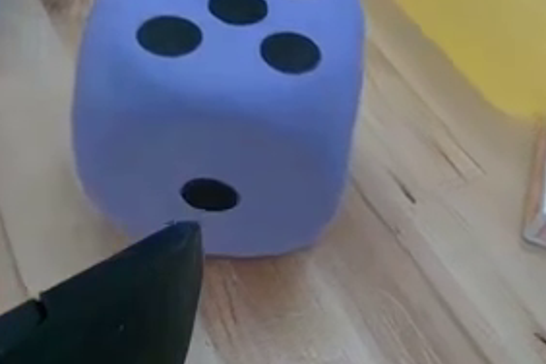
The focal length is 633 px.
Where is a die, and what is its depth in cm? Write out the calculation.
Location: (216, 99)
Edges: (76, 78), (360, 107)
Size in pixels = sqrt((360 - 76)^2 + (107 - 78)^2) = 285 px
Actual size: about 7.6 cm
Depth = focal length * actual size / size in pixels = 633 * 7.6 / 285 = 16.9 cm
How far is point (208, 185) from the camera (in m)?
0.180
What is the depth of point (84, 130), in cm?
17.1
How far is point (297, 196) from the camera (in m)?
0.185
